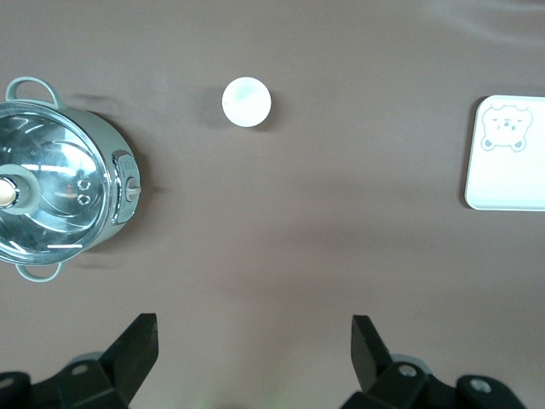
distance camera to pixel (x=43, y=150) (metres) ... 0.525
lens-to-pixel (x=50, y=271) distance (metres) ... 0.635
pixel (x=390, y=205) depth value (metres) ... 0.658
